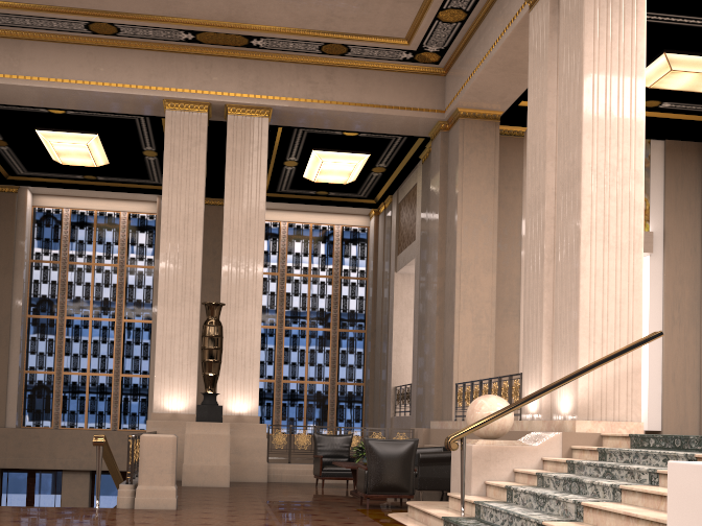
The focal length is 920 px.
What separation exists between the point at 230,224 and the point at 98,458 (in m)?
6.62

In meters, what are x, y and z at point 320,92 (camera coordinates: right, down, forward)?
(-0.53, -2.88, 16.16)

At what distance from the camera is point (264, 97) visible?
1598 cm

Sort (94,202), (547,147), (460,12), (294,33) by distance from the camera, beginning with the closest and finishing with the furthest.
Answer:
1. (547,147)
2. (460,12)
3. (294,33)
4. (94,202)

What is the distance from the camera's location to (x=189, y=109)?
15940 mm

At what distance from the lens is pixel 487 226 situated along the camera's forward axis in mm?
15620

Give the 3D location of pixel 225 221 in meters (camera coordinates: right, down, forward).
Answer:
(-2.12, -0.68, 15.70)

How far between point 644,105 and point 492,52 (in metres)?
4.07

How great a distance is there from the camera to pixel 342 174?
1994 centimetres

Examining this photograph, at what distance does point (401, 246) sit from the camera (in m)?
20.6

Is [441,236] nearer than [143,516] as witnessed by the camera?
No

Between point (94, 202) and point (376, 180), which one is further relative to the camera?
point (94, 202)

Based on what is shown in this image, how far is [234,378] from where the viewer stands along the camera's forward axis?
50.1 feet

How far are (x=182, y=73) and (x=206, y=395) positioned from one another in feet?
18.2

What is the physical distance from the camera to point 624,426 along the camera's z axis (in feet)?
30.8

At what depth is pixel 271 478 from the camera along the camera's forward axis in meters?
14.9

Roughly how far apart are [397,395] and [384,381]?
94cm

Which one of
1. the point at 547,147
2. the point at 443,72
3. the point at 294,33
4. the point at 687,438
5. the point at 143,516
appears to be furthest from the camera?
the point at 443,72

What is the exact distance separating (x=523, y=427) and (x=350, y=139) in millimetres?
8757

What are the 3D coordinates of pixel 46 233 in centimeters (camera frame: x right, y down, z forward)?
(-736, -70, 2245)

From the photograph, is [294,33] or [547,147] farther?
[294,33]

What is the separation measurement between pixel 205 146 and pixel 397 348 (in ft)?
23.1

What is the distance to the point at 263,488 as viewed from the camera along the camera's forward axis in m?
13.3
